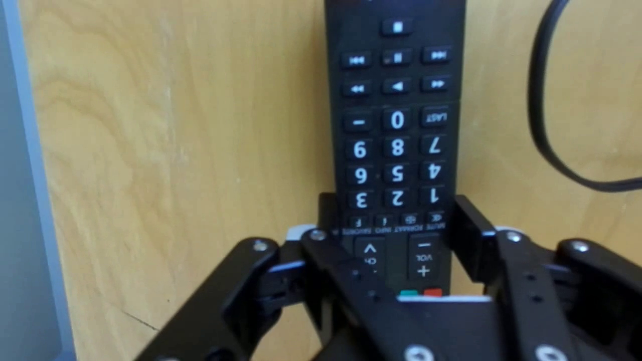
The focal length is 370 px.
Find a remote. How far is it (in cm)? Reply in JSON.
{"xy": [395, 38], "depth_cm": 13.0}
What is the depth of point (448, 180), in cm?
14.5
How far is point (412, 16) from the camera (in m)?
0.127
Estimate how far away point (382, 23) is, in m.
0.128
